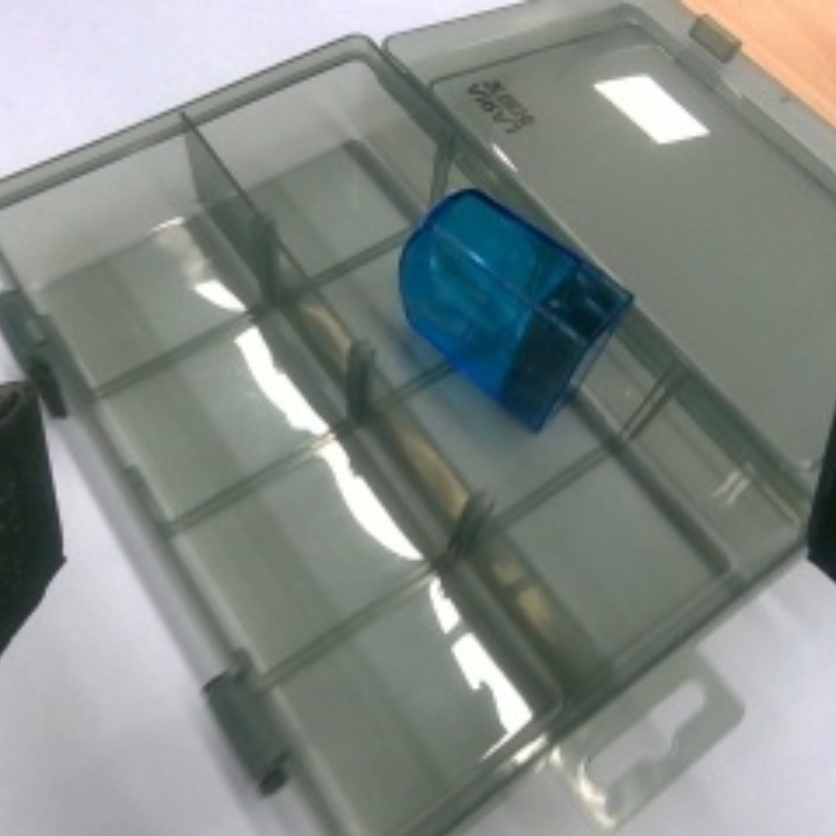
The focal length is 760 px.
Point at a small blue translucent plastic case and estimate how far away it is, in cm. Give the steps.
Pixel: (515, 306)
Edge pixels: (413, 234), (589, 366)
Apparent span = sqrt((589 - 413)^2 + (366 - 234)^2) = 220 px
Real span ≈ 5.7 cm
Depth = focal length * real span / apparent span = 760 * 5.7 / 220 = 19.7 cm
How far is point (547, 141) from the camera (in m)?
0.266
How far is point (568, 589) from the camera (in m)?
0.205
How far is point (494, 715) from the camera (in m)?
0.190
